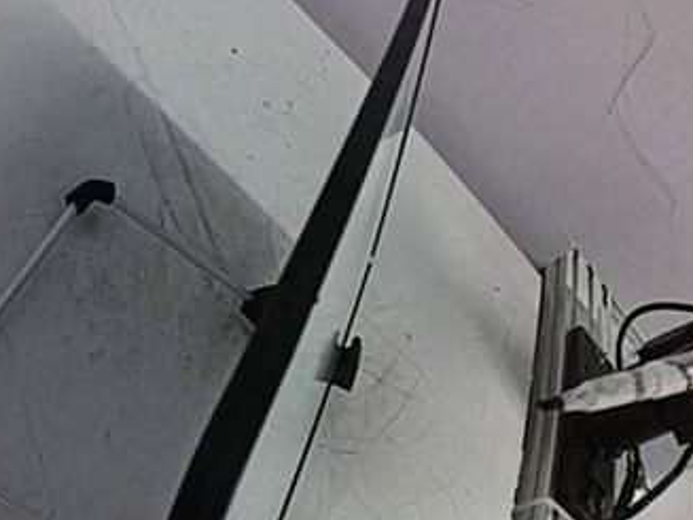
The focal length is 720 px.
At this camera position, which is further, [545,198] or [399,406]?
[545,198]

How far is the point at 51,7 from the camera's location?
377 millimetres

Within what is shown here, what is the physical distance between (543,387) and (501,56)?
0.282 m

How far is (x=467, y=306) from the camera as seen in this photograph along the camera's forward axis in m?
0.548

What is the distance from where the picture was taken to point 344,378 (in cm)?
38.4

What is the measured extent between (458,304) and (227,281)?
22.1 cm

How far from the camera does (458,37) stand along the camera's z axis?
609 mm

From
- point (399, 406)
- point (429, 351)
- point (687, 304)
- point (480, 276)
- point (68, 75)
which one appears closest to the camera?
point (68, 75)

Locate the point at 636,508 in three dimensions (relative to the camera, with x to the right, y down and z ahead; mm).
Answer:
(229, 188, 509)

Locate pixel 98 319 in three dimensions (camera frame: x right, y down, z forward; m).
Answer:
(-0.108, 0.026, 0.303)

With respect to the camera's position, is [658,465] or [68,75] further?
[658,465]

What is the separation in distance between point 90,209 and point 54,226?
0.024 m

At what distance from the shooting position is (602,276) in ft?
2.314

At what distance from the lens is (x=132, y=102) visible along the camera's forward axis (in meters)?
0.388

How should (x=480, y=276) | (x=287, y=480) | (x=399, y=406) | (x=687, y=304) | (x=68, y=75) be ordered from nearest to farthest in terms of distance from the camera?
(x=287, y=480), (x=68, y=75), (x=399, y=406), (x=480, y=276), (x=687, y=304)

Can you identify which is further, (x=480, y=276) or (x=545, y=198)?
(x=545, y=198)

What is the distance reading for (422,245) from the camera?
0.544 metres

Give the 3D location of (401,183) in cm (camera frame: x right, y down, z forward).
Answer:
(4.4, -5.9, 56.4)

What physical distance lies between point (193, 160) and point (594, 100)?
0.384 m

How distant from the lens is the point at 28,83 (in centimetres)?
33.7

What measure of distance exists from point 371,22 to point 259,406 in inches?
22.99

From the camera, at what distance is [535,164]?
2.150 ft

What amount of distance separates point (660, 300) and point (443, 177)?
0.277 metres
